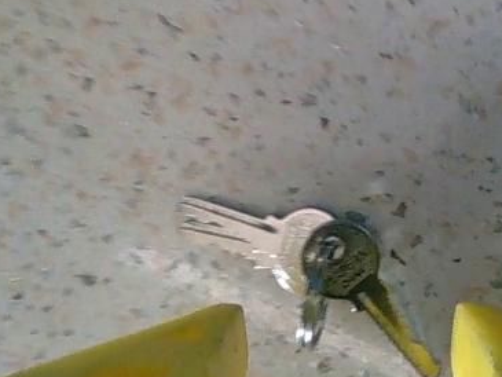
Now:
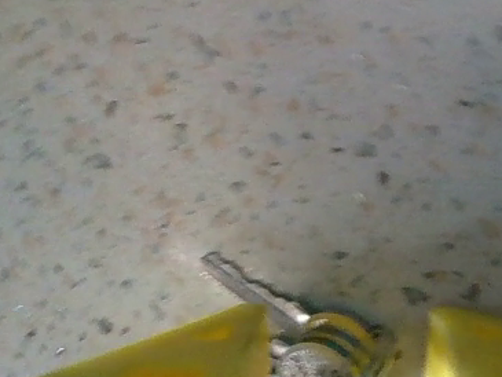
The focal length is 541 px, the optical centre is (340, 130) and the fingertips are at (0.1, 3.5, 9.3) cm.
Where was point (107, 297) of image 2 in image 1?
[90, 253]
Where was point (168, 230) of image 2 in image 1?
[143, 186]
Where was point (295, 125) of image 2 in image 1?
[249, 85]
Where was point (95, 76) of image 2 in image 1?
[71, 57]
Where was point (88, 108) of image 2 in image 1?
[66, 85]
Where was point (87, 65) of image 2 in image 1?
[63, 48]
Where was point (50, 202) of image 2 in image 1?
[32, 174]
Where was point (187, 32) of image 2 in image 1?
[153, 13]
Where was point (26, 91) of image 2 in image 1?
[7, 75]
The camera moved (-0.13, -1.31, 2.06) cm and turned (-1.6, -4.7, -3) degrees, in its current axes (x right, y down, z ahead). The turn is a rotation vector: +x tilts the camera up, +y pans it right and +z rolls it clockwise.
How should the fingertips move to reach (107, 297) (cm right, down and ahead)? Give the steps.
In image 1: (90, 253)
Lens distortion: small
With the camera's turn undone = (90, 253) rotated by (1.6, 4.7, 3) degrees = (138, 222)
Disparity in y = 222 - 297 = -75 px
Pixels from centre = 222 - 130 = 92 px
Depth = (focal length · move down - pixels from centre · move ahead) / disparity = (541 · (-1.31) - 92 · 2.06) / (-75) = (-708.71 - 189.52) / (-75) = -898.23 / (-75) = 12.0 cm
Right of the camera = (x - centre x) · depth / focal length = (107 - 340) · 12.0 / 541 = -5.2 cm
Down from the camera = (y - centre y) · depth / focal length = (297 - 130) · 12.0 / 541 = 3.7 cm
From the fingertips = (right, down, depth) - fingertips = (-5.2, 3.7, 12.0) - (0.1, 3.5, 9.3) = (-5.3, 0.2, 2.7) cm
Would closing now pinch that exact spot? no
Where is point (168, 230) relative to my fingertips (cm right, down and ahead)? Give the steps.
In image 1: (143, 186)
Lens distortion: small
With the camera's turn undone = (143, 186) rotated by (1.6, 4.7, 3) degrees = (190, 161)
Disparity in y = 161 - 230 = -69 px
Pixels from centre = 161 - 130 = 31 px
Depth = (focal length · move down - pixels from centre · move ahead) / disparity = (541 · (-1.31) - 31 · 2.06) / (-69) = (-708.71 - 63.86) / (-69) = -772.57 / (-69) = 11.2 cm
Right of the camera = (x - centre x) · depth / focal length = (168 - 340) · 11.2 / 541 = -3.6 cm
Down from the camera = (y - centre y) · depth / focal length = (230 - 130) · 11.2 / 541 = 2.1 cm
From the fingertips = (right, down, depth) - fingertips = (-3.6, 2.1, 11.2) - (0.1, 3.5, 9.3) = (-3.7, -1.4, 1.9) cm
Would closing now pinch that exact spot? no
